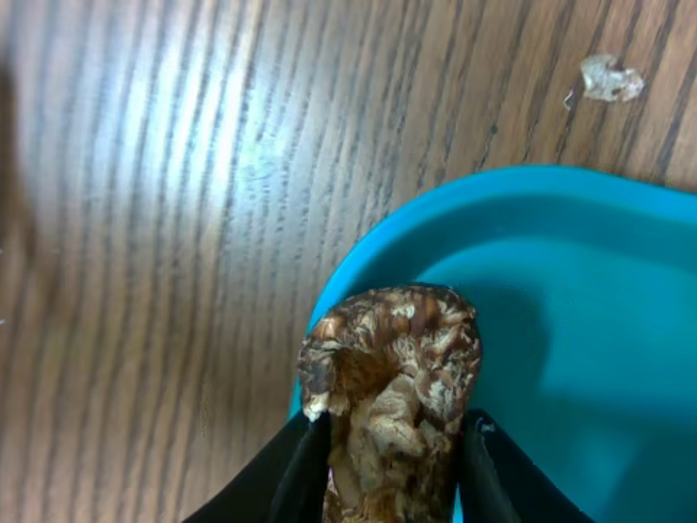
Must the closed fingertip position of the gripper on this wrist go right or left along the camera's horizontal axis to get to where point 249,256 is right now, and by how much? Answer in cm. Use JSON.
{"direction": "left", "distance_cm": 3.3}

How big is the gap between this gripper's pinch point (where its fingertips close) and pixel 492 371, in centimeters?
3.0

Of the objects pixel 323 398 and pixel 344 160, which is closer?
pixel 323 398

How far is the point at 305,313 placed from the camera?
0.12 metres

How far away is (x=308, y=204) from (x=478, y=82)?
0.05 m

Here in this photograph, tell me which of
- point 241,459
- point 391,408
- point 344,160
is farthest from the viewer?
point 241,459

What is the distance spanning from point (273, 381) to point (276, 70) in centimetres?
7.7

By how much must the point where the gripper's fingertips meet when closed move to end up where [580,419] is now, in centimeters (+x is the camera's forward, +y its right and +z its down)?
(1.1, 4.6, 0.3)

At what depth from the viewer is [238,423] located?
0.13 m

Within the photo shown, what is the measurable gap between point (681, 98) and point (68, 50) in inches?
5.68

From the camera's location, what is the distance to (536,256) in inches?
4.01

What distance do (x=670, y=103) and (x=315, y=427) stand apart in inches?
3.80

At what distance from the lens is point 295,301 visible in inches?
4.73

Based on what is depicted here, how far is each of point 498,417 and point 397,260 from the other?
4.7 cm

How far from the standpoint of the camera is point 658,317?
97 millimetres

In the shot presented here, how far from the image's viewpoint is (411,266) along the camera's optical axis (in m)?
0.10

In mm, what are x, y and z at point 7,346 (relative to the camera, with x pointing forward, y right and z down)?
(144, -97, 24)

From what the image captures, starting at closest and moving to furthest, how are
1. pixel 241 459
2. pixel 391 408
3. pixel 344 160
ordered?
pixel 391 408 → pixel 344 160 → pixel 241 459

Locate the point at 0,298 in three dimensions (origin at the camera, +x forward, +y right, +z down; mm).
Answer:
(142, -97, 10)

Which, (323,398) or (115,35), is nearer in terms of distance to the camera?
(323,398)

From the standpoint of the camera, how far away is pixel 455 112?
0.10 m

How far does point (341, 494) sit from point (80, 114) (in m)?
0.11

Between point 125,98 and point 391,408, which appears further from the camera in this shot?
point 125,98

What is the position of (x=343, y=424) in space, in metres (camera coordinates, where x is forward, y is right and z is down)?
(0.088, -0.001, 0.030)

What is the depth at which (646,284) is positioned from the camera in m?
0.10

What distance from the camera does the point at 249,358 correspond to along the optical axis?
12.6 centimetres

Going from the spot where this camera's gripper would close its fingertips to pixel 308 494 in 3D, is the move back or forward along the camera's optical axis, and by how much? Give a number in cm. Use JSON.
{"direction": "back", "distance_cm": 1.8}
